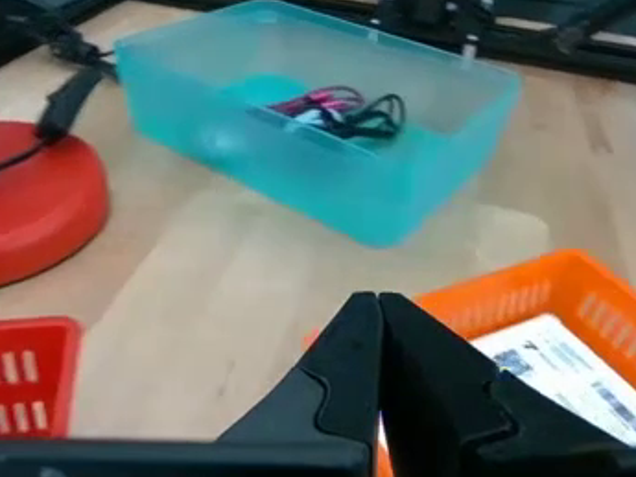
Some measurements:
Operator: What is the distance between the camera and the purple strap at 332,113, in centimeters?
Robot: About 42.4 centimeters from the camera.
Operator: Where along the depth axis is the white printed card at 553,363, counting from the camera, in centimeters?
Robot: Looks like 26.2 centimeters.
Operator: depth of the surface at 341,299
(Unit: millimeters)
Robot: The surface at 341,299 sits about 331 millimeters away.
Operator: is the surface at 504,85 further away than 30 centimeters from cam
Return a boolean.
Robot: True
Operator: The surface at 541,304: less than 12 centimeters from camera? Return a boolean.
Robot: False
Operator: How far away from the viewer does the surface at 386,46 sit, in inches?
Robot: 19.5 inches, roughly.
